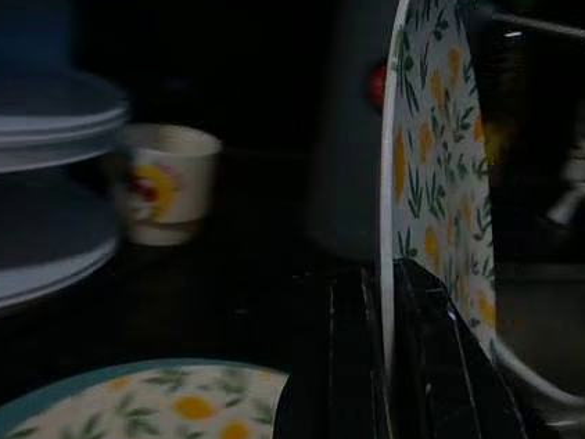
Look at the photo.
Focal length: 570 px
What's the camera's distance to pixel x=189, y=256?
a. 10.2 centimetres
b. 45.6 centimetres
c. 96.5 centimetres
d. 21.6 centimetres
b
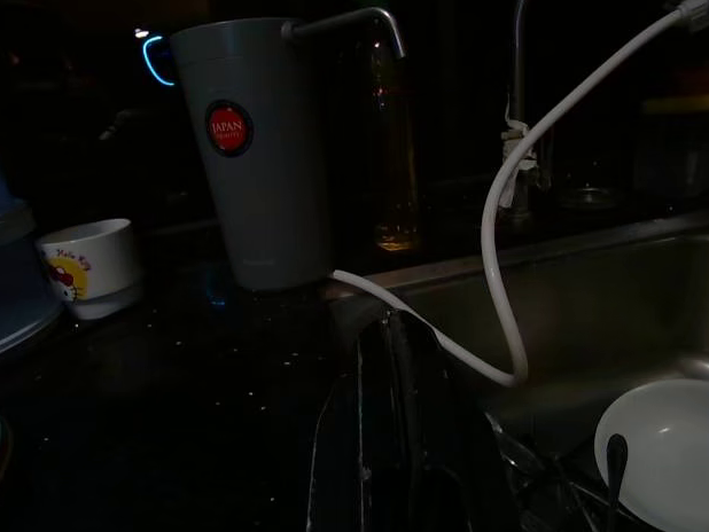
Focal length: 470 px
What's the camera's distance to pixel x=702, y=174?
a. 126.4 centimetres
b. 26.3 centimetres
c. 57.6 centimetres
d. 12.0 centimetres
c
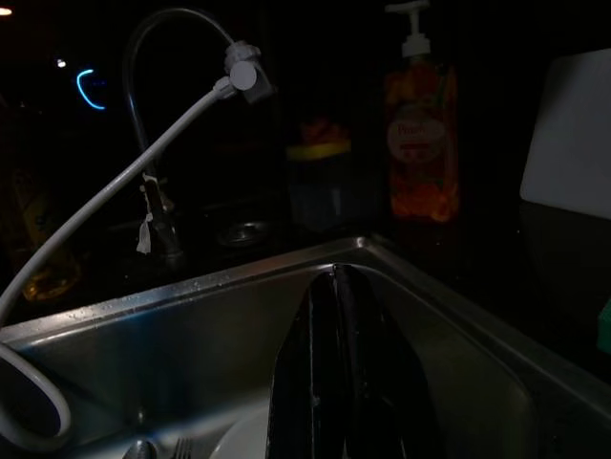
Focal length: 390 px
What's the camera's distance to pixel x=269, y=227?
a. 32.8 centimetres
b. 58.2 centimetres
b
